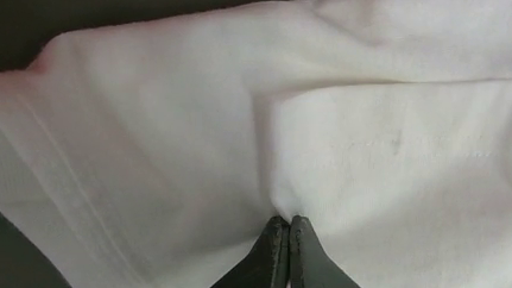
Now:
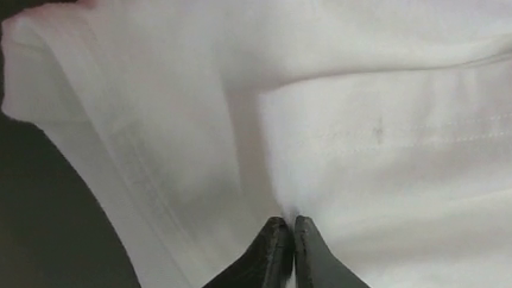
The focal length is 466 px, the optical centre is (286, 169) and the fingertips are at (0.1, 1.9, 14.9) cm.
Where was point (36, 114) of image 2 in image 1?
out of view
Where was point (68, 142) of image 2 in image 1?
[28, 221]
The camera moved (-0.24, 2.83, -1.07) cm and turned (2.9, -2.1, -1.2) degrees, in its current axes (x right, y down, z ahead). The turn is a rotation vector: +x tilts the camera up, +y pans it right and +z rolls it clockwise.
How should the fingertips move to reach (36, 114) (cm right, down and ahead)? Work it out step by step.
Same point in image 1: out of view, so can't triangulate
Depth by eye ≈ 13.7 cm
Right of the camera = (x - centre x) · depth / focal length = (36 - 286) · 13.7 / 466 = -7.3 cm
Down from the camera = (y - centre y) · depth / focal length = (114 - 169) · 13.7 / 466 = -1.6 cm
Offset = (right, down, depth) - fingertips = (-7.3, -1.6, 13.7) - (0.1, 1.9, 14.9) = (-7.4, -3.5, -1.2) cm
Is that point where the fingertips would close? no
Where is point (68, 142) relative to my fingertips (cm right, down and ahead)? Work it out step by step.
Same point in image 1: (28, 221)
Lens distortion: small
Corrected for the turn = (28, 221) rotated by (-2.9, 2.1, 1.2) degrees = (47, 239)
Shift in y = 239 - 142 = 97 px
Pixels from centre = 239 - 169 = 70 px
Depth = (focal length · move down - pixels from centre · move ahead) / shift = (466 · 2.83 - 70 · (-1.07)) / 97 = (1318.78 - (-74.9)) / 97 = 1393.68 / 97 = 14.4 cm
Right of the camera = (x - centre x) · depth / focal length = (68 - 286) · 14.4 / 466 = -6.7 cm
Down from the camera = (y - centre y) · depth / focal length = (142 - 169) · 14.4 / 466 = -0.8 cm
Offset = (right, down, depth) - fingertips = (-6.7, -0.8, 14.4) - (0.1, 1.9, 14.9) = (-6.8, -2.7, -0.5) cm
Is that point where the fingertips would close? no
